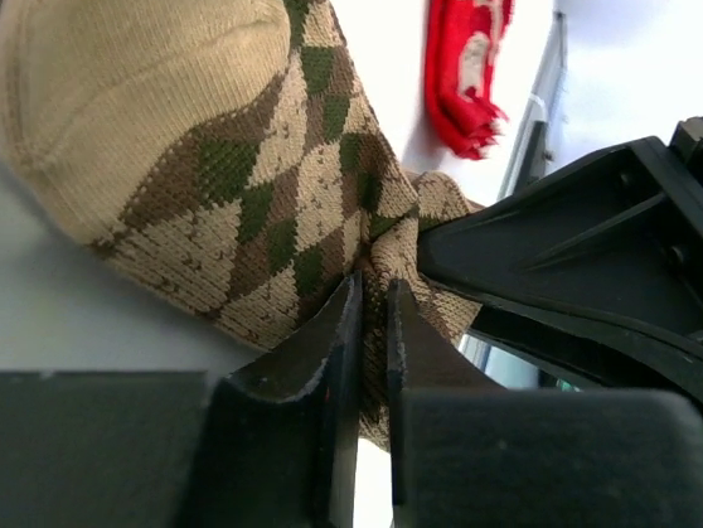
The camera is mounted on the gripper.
Input: Is the brown-and-tan argyle sock @ (188, 121) leftward or rightward of the gripper?
Output: For the brown-and-tan argyle sock @ (188, 121), it's left.
Input: What's the depth of the brown-and-tan argyle sock @ (188, 121) in this frame? Roughly is fine.
Output: Estimated at 0.08 m.
